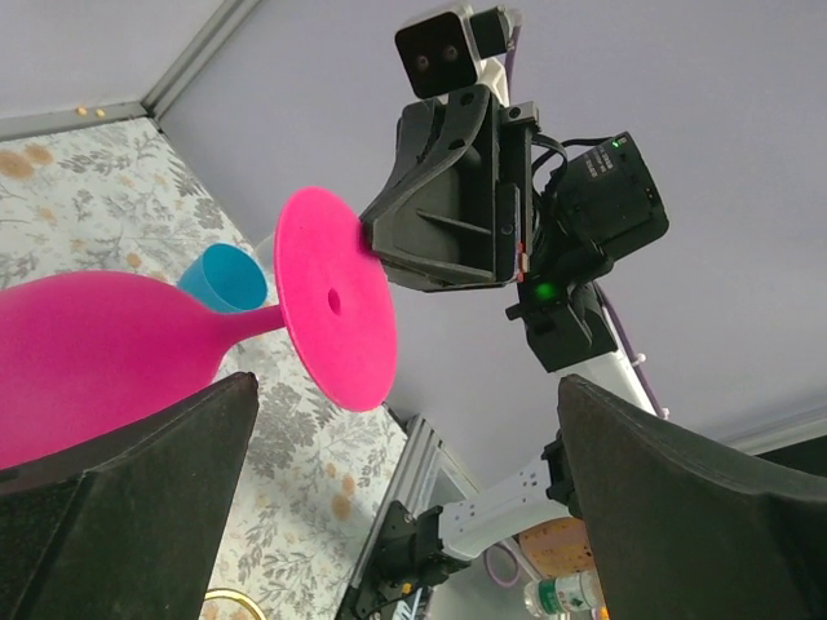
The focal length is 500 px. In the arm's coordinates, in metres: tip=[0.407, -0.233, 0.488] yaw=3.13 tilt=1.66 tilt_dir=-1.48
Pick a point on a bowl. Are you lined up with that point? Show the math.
Bowl: pixel (102, 355)
Going straight down, the gripper lands at: (361, 402)
Offset right in the image ≈ -0.058 m
Offset up in the image ≈ 0.019 m
Image right, in the arm's axes = (cos(yaw), sin(yaw)) = (cos(3.13), sin(3.13)) = (-1.000, 0.012)
Image up, in the arm's axes = (-sin(yaw), cos(yaw)) = (-0.012, -1.000)
Move = offset right × image right + offset up × image up = -0.058 × (-1.000, 0.012) + 0.019 × (-0.012, -1.000) = (0.058, -0.020) m
Target = tip + move = (0.407, -0.233) + (0.058, -0.020) = (0.465, -0.253) m
Length of the move = √(0.058² + (-0.020)²) = 0.061 m
Lined up (within 0.02 m)? 0.061 ≥ 0.02, so no
